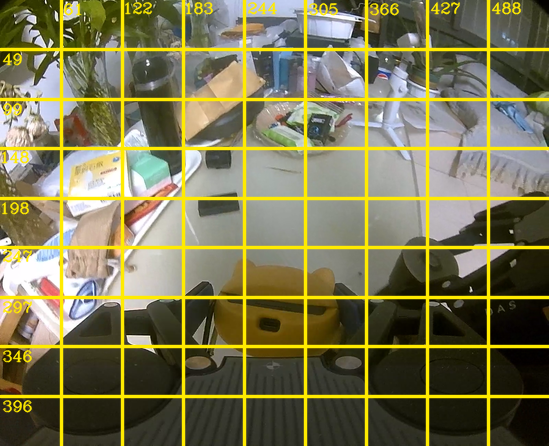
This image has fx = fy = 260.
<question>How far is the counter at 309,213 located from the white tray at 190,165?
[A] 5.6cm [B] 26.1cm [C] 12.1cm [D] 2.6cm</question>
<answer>B</answer>
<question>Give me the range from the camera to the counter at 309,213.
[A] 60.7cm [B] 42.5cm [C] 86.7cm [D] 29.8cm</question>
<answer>B</answer>
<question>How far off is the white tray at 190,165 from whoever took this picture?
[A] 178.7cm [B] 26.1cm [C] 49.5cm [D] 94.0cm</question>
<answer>C</answer>
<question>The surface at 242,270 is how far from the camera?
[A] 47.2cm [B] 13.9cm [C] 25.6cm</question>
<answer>B</answer>
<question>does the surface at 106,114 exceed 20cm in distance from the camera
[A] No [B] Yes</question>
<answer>B</answer>
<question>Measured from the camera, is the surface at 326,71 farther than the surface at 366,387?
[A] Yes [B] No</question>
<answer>A</answer>
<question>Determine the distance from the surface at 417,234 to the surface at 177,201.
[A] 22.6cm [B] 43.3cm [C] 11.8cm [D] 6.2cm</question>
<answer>B</answer>
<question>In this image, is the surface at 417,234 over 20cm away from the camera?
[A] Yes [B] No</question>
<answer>A</answer>
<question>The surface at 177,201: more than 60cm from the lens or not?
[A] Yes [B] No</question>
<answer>B</answer>
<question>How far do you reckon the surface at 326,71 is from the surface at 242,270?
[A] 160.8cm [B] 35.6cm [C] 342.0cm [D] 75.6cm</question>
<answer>D</answer>
